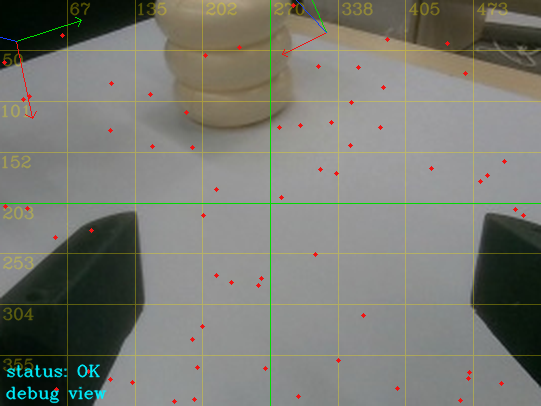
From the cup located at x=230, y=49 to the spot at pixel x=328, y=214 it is 5.6 inches.
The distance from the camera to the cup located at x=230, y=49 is 12.5 inches.
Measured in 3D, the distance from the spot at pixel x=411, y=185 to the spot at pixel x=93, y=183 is 8.8 inches.
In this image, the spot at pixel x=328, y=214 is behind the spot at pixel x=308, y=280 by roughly 1.5 inches.
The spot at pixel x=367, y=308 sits 8.7 inches from the camera.
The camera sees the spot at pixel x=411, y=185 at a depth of 11.5 inches.
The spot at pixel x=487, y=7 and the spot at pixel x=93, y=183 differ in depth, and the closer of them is the spot at pixel x=93, y=183.
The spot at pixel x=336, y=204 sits 11.2 inches from the camera.
